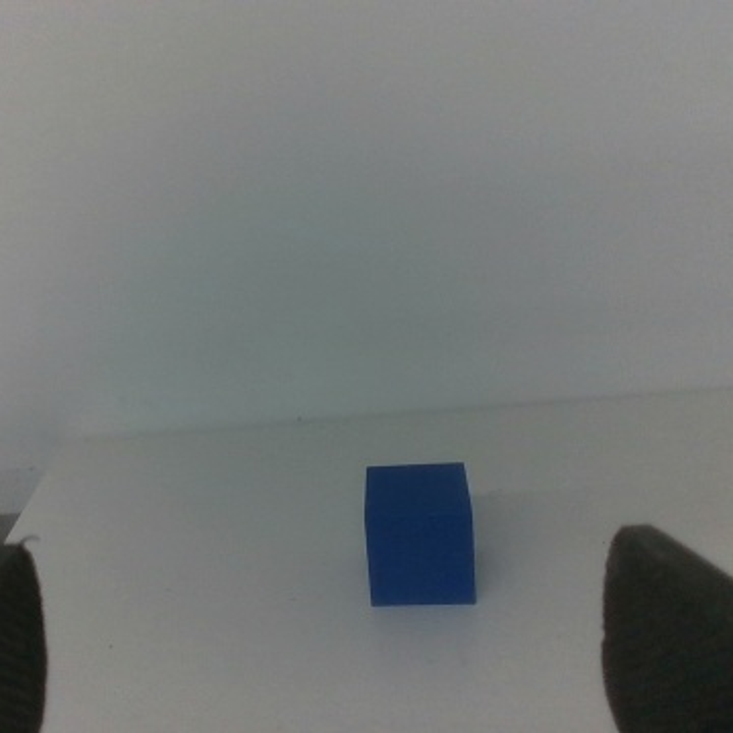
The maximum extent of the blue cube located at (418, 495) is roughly 7 cm.
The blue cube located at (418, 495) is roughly 5 cm across.
